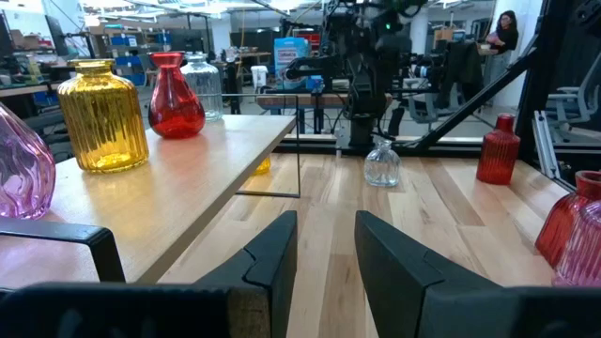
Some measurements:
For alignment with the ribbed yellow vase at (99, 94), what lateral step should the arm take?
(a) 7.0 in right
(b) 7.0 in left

(b) 7.0 in left

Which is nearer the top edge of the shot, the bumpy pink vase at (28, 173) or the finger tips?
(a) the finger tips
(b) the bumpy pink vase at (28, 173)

(b) the bumpy pink vase at (28, 173)

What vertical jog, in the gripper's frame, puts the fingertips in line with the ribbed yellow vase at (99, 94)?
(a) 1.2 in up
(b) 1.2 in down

(a) 1.2 in up

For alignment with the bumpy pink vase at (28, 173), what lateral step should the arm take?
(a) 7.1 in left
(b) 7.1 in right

(a) 7.1 in left

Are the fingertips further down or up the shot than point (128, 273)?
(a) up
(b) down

(a) up

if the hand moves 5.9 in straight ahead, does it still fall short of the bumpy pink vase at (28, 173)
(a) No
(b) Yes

(a) No

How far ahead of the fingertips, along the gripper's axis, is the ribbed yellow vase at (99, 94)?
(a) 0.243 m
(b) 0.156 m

(b) 0.156 m

